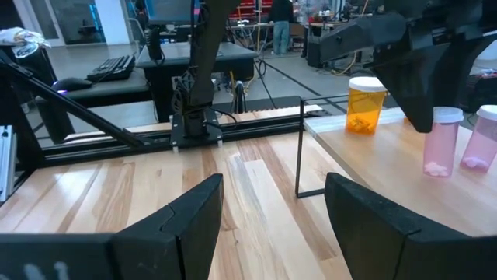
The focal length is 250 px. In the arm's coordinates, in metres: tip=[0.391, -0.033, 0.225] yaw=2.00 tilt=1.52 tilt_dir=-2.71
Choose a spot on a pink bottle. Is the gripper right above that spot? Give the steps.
Pink bottle: pixel (440, 139)
Spot straight below the gripper: below the picture
Offset right in the picture: about 0.157 m
Offset up in the picture: about 0.114 m
Picture right, in the arm's axes = (cos(yaw), sin(yaw)) = (cos(2.00), sin(2.00)) = (-0.416, 0.909)
Picture up, in the arm's axes = (-sin(yaw), cos(yaw)) = (-0.909, -0.416)
Move = offset right * picture right + offset up * picture up = 0.157 * (-0.416, 0.909) + 0.114 * (-0.909, -0.416) = (-0.169, 0.095) m
New position = tip + move = (0.391, -0.033) + (-0.169, 0.095) = (0.222, 0.062) m
Length of the move = sqrt((-0.169)^2 + 0.095^2) = 0.194 m
Lined up (within 0.02 m)? 0.194 >= 0.02, so no
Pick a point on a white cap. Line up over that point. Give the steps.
White cap: pixel (447, 115)
Spot straight below the gripper: below the picture
Offset right in the picture: about 0.154 m
Offset up in the picture: about 0.110 m
Picture right, in the arm's axes = (cos(yaw), sin(yaw)) = (cos(2.00), sin(2.00)) = (-0.416, 0.909)
Picture up, in the arm's axes = (-sin(yaw), cos(yaw)) = (-0.909, -0.416)
Move = offset right * picture right + offset up * picture up = 0.154 * (-0.416, 0.909) + 0.110 * (-0.909, -0.416) = (-0.164, 0.094) m
New position = tip + move = (0.391, -0.033) + (-0.164, 0.094) = (0.227, 0.061) m
Length of the move = sqrt((-0.164)^2 + 0.094^2) = 0.189 m
Lined up before the move (within 0.02 m)? 0.189 >= 0.02, so no
